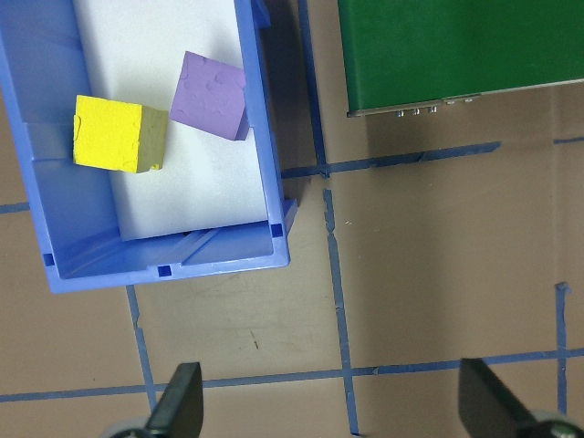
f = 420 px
If x-coordinates increased from the right edge toward the left edge, would the purple block at column 211, row 92 have a higher x-coordinate than the yellow block at column 118, row 134? Answer in JSON. -> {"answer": "no"}
Would the yellow block at column 118, row 134 be in the half of this photo touching the neighbouring image if the neighbour went on the left? Answer in JSON. -> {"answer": "yes"}
